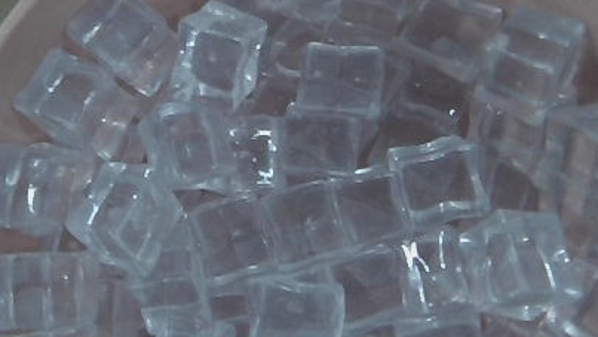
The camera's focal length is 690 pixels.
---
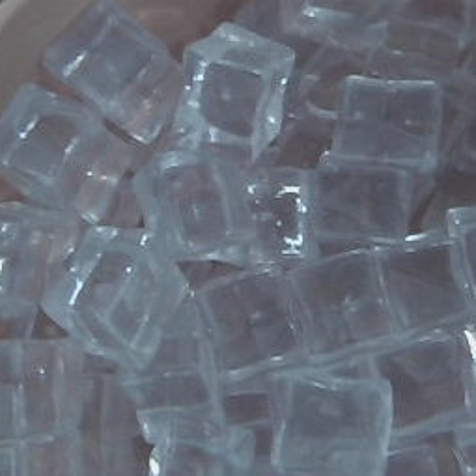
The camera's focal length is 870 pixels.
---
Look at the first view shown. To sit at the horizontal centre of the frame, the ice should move right.
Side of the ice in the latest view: left.
